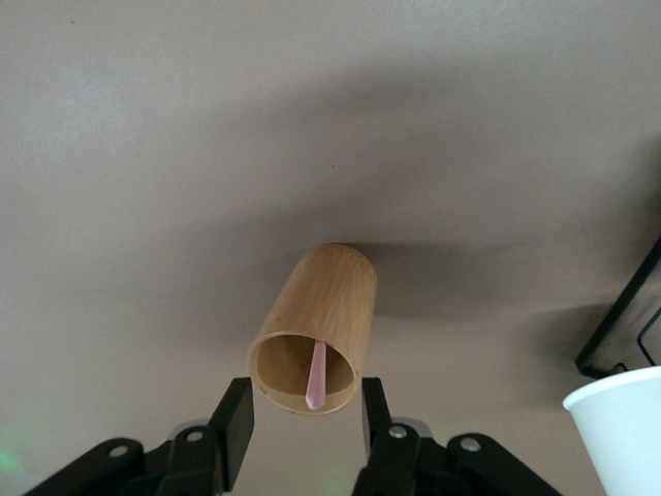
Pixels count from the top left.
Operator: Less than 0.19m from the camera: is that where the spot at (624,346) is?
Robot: no
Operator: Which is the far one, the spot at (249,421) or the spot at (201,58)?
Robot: the spot at (201,58)
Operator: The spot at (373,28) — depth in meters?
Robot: 0.278m
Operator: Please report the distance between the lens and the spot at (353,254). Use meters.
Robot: 0.358m
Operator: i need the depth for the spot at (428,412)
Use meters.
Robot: 0.443m
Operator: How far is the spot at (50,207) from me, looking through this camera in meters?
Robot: 0.416m
